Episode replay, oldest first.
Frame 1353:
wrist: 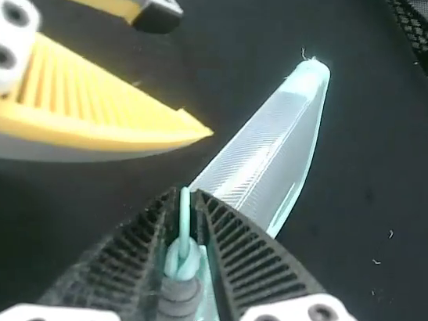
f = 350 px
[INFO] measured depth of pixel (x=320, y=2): 16 in
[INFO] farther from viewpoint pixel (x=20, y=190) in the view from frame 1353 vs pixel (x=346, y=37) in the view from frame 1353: pixel (x=346, y=37) in the view from frame 1353
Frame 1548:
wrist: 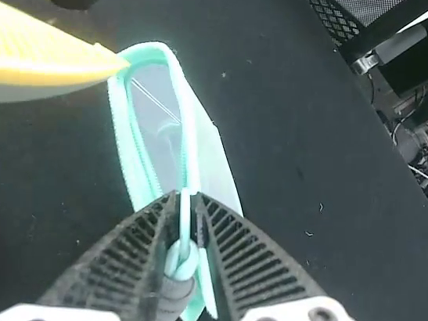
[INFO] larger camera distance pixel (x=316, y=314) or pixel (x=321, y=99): pixel (x=321, y=99)
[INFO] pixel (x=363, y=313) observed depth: 14 in
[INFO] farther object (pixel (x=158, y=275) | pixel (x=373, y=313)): pixel (x=373, y=313)
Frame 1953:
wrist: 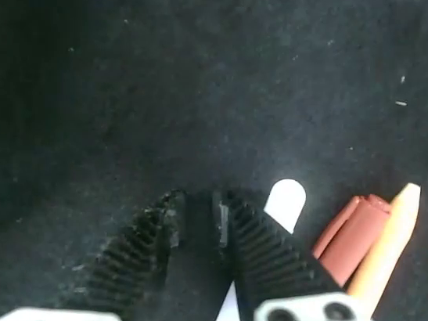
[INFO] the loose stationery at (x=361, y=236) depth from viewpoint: 5 in
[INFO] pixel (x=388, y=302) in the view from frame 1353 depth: 13 in
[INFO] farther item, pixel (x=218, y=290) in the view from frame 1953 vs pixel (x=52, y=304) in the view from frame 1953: pixel (x=218, y=290) in the view from frame 1953
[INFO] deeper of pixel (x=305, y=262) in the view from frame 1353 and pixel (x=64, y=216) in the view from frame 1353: pixel (x=305, y=262) in the view from frame 1353
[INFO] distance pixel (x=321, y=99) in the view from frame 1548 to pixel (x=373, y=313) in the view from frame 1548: 10 in
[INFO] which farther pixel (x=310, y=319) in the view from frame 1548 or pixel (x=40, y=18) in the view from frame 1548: pixel (x=40, y=18) in the view from frame 1548
